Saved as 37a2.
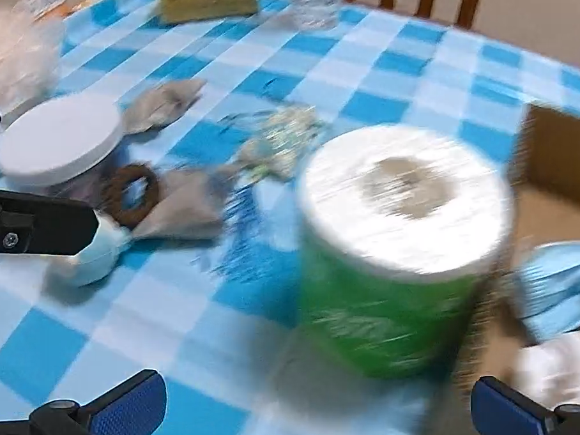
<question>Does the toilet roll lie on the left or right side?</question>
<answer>right</answer>
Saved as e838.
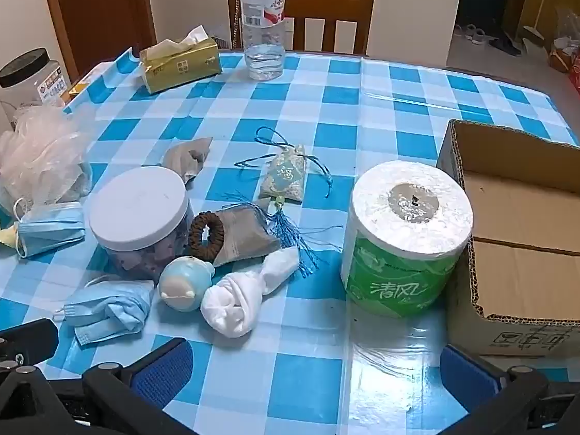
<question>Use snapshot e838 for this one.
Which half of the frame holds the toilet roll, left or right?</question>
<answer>right</answer>
